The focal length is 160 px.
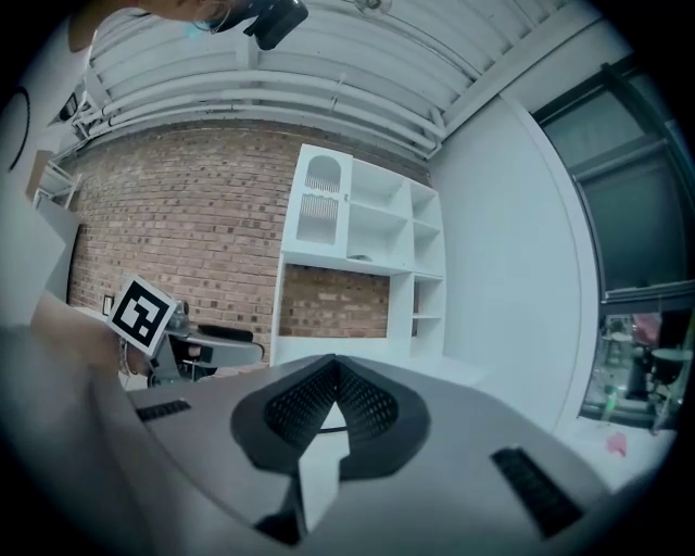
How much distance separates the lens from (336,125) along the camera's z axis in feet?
3.732

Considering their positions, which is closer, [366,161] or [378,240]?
[378,240]

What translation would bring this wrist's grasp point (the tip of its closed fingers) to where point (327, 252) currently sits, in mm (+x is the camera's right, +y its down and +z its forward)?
(-61, -159, 620)

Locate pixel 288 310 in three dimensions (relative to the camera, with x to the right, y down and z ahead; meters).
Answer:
(-0.324, 0.204, 0.942)

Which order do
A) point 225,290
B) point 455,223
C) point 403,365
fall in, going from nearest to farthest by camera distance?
point 403,365 < point 225,290 < point 455,223

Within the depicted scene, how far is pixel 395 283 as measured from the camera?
1.004 m

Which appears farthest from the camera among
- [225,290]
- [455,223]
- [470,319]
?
[455,223]

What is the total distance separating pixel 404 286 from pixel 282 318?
2.443ft

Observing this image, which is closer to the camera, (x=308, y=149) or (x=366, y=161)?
(x=308, y=149)

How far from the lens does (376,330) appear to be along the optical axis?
1095 millimetres

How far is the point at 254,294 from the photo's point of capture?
89.3cm

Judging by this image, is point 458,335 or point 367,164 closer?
point 367,164

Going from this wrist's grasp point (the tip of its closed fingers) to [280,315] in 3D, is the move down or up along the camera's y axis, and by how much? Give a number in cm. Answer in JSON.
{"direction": "down", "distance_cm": 18.2}

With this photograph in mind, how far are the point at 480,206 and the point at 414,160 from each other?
900mm

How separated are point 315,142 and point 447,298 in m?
1.649

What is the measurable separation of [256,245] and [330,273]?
489 mm

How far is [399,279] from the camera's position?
3.188 feet

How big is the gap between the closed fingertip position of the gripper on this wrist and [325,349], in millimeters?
875

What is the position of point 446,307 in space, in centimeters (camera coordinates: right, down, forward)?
(82.6, 25.2, 115.4)

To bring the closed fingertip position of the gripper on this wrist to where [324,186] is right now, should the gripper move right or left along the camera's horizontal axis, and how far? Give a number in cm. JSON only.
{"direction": "left", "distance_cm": 8.8}

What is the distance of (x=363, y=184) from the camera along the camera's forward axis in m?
1.035

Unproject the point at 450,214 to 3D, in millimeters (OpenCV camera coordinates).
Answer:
(923, -529, 1206)

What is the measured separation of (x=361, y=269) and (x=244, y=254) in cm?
70.6

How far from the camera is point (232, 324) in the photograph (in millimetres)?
834

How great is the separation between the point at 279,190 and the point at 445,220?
135.1 centimetres

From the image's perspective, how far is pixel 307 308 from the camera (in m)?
0.977

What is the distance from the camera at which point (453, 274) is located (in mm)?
1140
